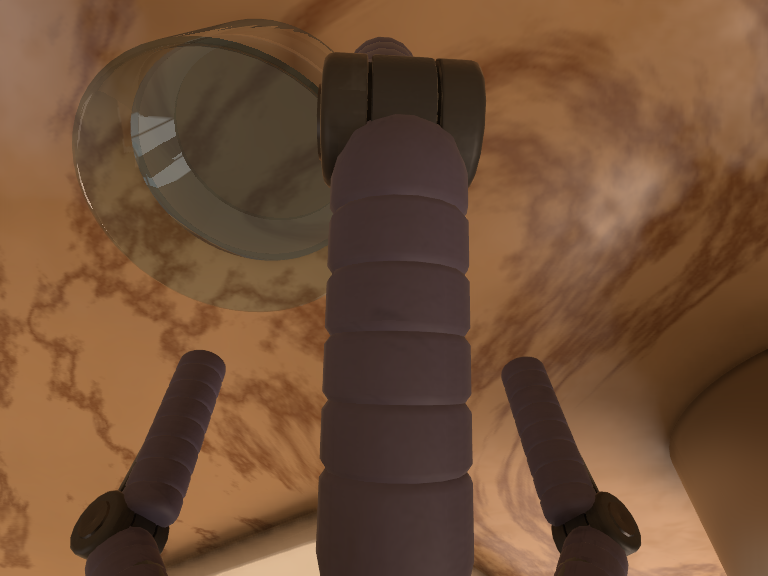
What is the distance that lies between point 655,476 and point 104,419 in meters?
0.381

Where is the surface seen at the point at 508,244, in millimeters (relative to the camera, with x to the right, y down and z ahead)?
(57, -20, 216)

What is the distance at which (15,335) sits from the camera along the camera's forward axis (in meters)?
0.266

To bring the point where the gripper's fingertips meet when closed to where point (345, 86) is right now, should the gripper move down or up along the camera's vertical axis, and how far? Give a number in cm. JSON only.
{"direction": "up", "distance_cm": 2.0}

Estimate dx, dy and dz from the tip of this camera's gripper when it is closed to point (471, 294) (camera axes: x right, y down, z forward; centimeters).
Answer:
(4.8, 0.2, 10.4)

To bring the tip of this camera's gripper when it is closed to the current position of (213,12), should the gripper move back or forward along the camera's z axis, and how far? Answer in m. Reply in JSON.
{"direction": "forward", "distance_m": 0.031}

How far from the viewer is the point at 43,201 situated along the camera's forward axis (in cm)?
21.1

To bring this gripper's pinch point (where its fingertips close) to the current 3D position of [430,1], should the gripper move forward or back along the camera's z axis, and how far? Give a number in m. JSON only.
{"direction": "forward", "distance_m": 0.026}

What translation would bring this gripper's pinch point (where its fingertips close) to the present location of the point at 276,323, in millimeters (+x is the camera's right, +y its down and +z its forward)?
(-54, 18, 121)

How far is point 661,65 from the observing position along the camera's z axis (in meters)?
0.167

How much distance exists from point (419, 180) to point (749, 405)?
11.27 inches

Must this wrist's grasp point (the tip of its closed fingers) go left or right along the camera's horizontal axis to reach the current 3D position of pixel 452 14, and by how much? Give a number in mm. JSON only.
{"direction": "right", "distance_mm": 27}

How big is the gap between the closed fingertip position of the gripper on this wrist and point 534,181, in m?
0.104

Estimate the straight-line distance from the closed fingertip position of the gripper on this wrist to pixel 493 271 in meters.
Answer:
0.111

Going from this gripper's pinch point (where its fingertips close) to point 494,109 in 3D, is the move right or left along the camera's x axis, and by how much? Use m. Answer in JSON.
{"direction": "right", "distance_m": 0.046}

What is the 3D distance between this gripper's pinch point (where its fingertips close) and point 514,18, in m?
0.109

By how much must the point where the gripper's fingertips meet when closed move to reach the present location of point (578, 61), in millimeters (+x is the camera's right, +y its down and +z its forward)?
(73, -82, 36)

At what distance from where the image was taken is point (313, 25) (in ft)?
0.535

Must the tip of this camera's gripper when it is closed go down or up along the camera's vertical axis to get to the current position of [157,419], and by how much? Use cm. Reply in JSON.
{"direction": "down", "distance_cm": 3.3}

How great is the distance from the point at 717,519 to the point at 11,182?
15.29 inches
